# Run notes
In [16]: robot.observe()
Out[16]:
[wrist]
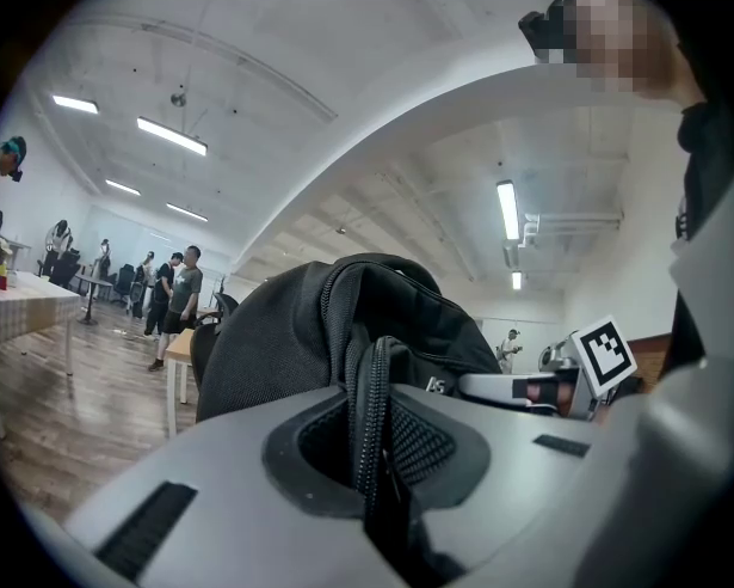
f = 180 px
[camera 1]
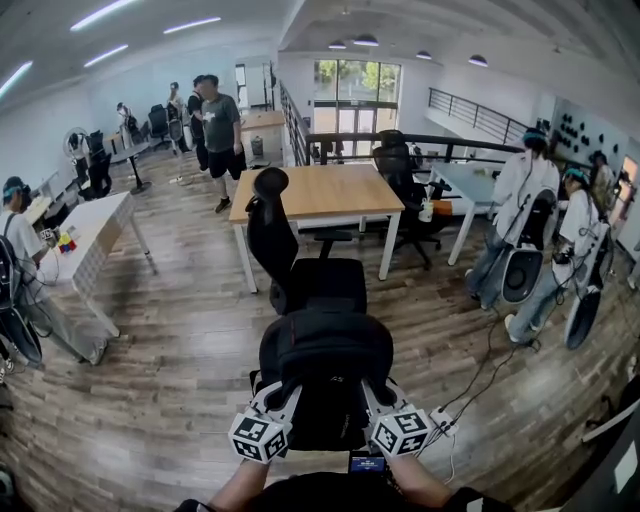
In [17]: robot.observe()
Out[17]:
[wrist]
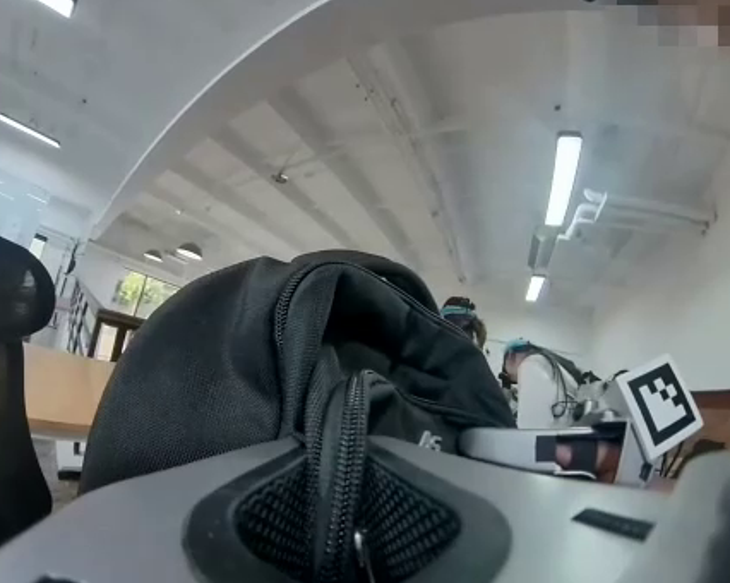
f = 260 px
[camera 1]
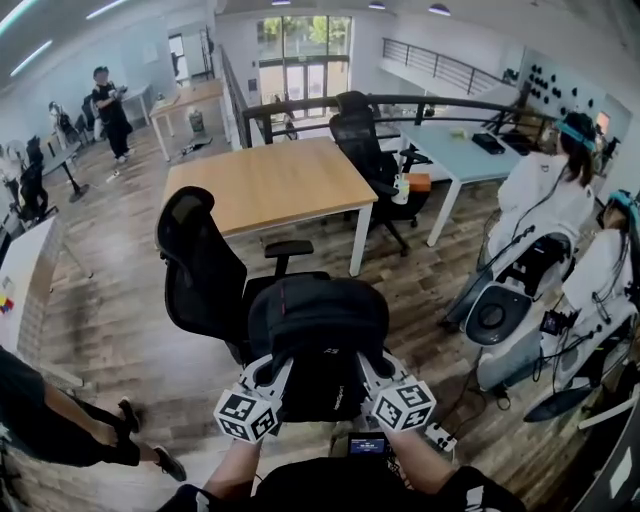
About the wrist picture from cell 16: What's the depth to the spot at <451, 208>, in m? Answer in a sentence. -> The camera sees the spot at <451, 208> at a depth of 3.09 metres.
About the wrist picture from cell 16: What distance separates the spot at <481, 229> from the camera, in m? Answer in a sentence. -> From the look of it, the spot at <481, 229> is 3.38 metres from the camera.
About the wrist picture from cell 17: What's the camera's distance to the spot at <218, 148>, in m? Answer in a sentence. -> From the look of it, the spot at <218, 148> is 3.61 metres from the camera.
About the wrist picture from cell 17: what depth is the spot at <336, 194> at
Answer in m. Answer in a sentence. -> The spot at <336, 194> sits 4.50 metres from the camera.
